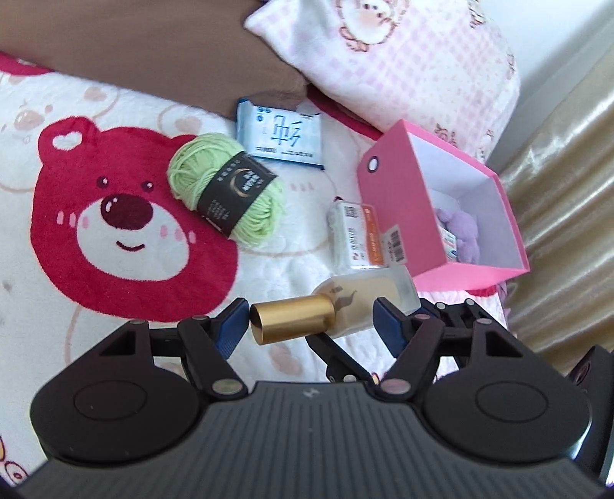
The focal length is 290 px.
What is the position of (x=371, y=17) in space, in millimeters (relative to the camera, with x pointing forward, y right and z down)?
(293, 82, -292)

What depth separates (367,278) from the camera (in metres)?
0.17

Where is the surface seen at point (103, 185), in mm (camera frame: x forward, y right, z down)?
(230, -206, -51)

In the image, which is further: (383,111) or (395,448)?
(383,111)

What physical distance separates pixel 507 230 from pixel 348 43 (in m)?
0.42

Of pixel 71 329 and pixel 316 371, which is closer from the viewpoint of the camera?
pixel 71 329

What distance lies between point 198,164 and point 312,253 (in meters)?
0.16

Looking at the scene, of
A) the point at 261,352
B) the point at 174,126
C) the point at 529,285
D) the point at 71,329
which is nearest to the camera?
the point at 71,329

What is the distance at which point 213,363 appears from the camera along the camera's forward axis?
6.8cm

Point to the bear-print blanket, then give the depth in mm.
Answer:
(114, 214), 228 mm

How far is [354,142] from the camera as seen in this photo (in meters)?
0.44

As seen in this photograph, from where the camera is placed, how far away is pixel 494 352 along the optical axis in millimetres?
72

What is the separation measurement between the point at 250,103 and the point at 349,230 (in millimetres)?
198

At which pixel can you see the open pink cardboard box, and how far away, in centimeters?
(441,207), 50.7 centimeters

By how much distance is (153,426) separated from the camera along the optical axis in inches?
1.67

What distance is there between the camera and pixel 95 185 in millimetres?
225

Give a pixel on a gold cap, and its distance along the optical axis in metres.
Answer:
(293, 318), 0.145 metres

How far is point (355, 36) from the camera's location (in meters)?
0.30

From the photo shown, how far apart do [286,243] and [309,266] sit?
0.04 meters

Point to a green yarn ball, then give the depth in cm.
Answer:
[226, 194], 23.9 cm

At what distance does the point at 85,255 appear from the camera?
200 mm
